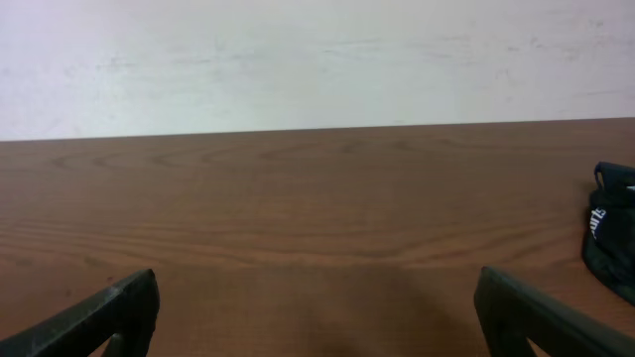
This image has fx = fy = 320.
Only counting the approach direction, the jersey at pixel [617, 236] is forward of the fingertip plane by 0.17 m.
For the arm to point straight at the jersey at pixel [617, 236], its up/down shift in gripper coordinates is 0.10 m down.
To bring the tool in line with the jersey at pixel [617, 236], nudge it right.
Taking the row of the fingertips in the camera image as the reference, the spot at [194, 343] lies below it.
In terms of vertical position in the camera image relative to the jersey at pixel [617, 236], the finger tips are further down.
